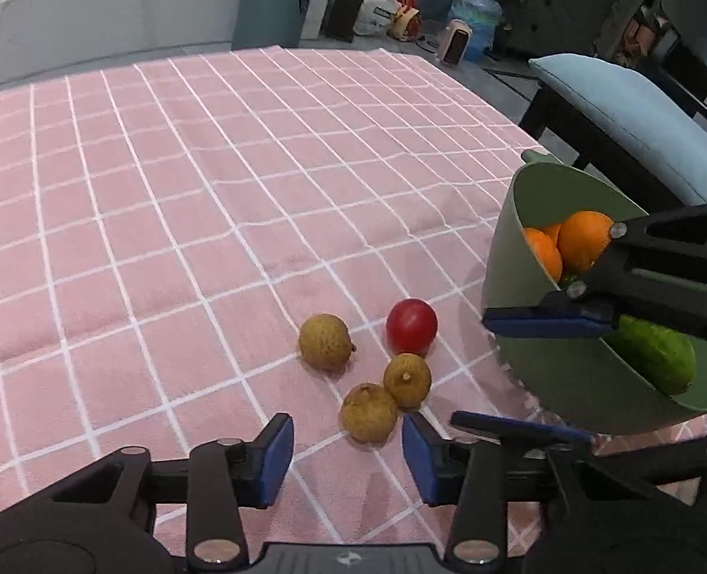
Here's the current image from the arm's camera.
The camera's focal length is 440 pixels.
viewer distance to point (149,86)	34.4 centimeters.
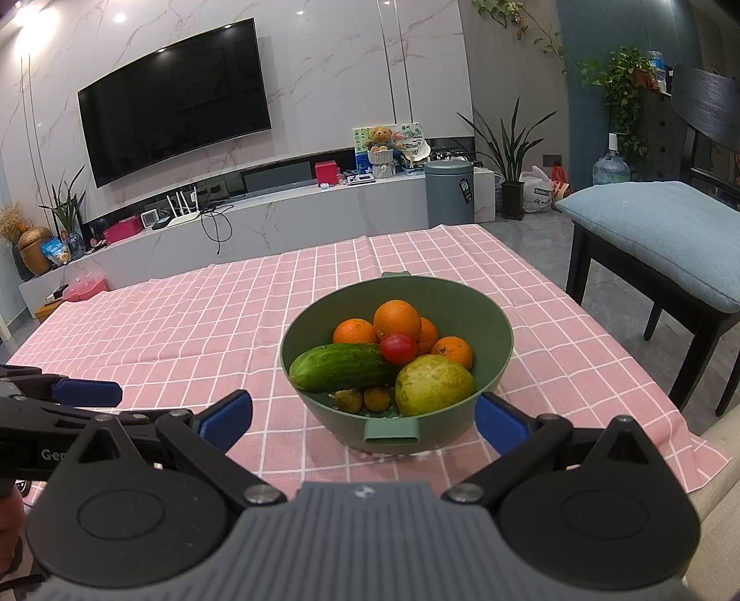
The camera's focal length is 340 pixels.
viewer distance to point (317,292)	51.7 centimeters.
